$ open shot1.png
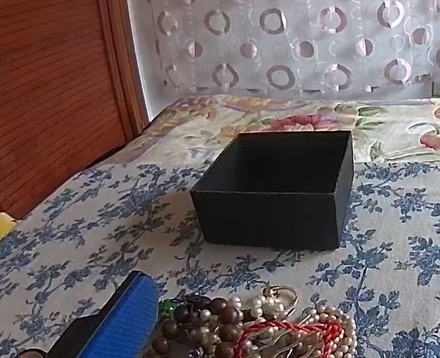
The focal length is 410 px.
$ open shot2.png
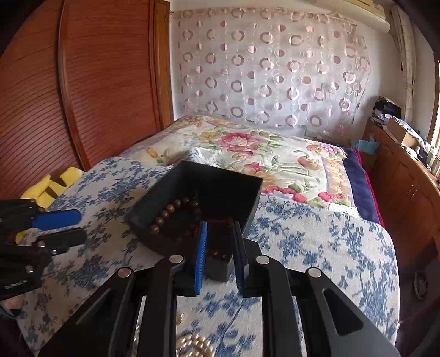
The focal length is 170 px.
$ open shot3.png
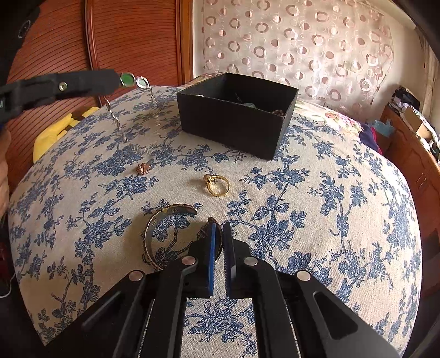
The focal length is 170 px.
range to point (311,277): 62 mm
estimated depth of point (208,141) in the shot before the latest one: 1092 mm
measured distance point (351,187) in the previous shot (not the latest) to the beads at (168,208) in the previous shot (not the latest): 942 mm
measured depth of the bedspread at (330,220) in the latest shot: 134 mm
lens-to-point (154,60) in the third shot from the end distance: 2463 mm
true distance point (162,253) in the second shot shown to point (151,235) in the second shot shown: 38 mm
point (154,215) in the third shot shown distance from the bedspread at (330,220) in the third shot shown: 161 mm
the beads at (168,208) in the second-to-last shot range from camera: 236 mm
